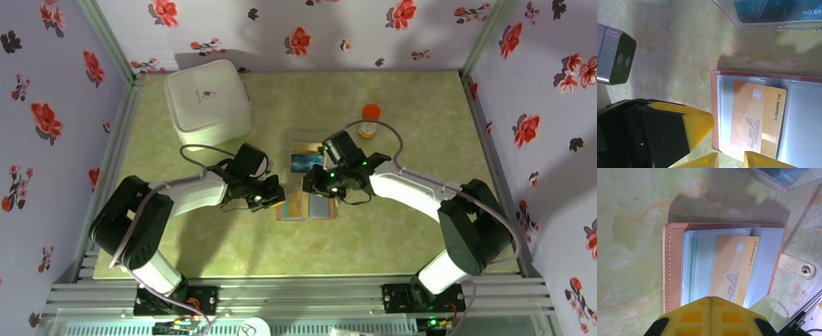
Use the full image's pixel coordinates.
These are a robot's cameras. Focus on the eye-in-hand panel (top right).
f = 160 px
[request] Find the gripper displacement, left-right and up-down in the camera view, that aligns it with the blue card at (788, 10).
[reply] right 4.3 centimetres and up 8.2 centimetres
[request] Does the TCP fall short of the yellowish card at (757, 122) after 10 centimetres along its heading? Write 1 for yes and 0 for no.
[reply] 0
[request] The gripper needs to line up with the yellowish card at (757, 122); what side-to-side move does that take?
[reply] right 2.7 centimetres
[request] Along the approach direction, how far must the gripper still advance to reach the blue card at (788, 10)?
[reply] roughly 6.4 centimetres
